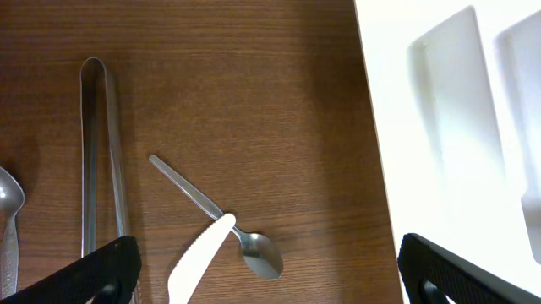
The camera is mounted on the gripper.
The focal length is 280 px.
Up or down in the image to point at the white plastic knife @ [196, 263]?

down

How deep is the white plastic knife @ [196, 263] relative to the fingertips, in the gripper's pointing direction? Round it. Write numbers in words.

nine centimetres

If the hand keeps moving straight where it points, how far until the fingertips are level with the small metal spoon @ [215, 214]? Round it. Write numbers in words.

eleven centimetres

